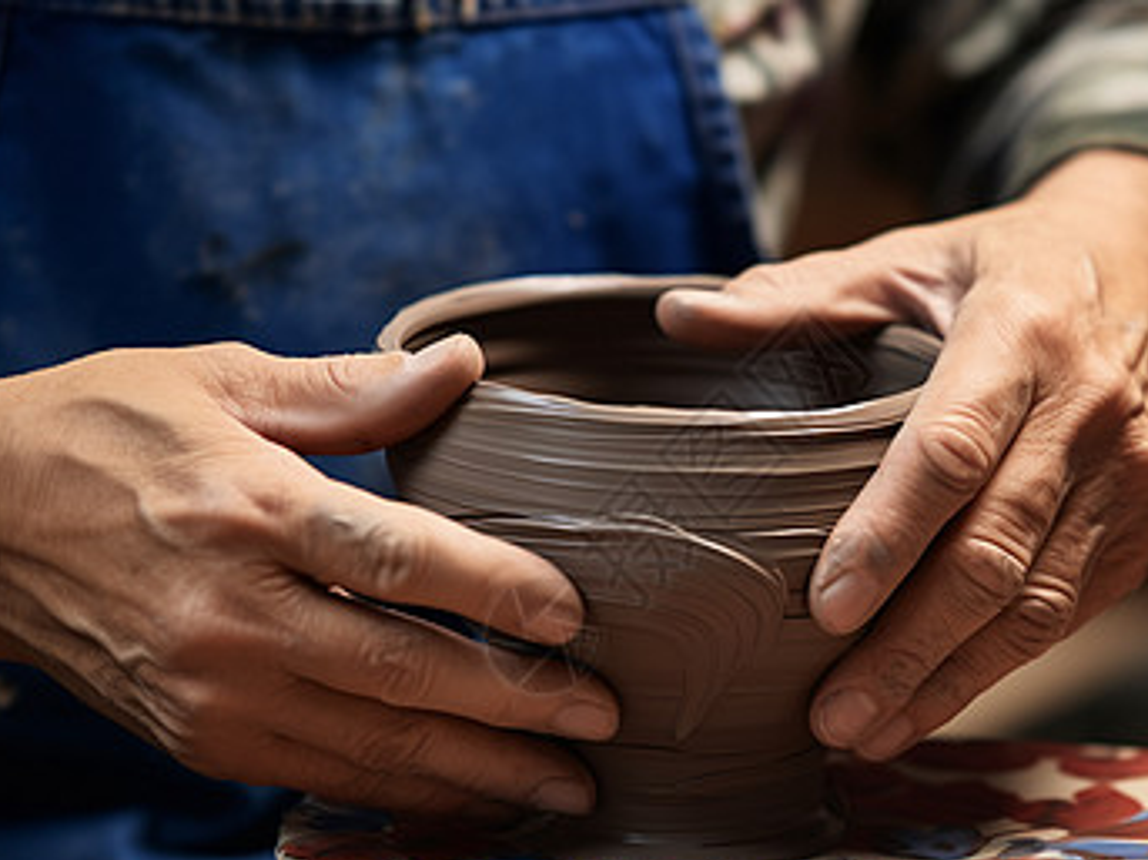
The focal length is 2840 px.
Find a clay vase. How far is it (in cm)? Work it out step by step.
Pixel: (667, 543)
Edges: (594, 282), (761, 858)
Apparent size = √((761 - 594)² + (858 - 282)²) = 600 px
Physical size ≈ 16.0 cm
Depth = focal length × physical size / apparent size = 2840 × 16.0 / 600 = 75.7 cm
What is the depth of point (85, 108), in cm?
93.8
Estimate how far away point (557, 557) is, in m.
0.743
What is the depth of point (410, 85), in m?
0.978
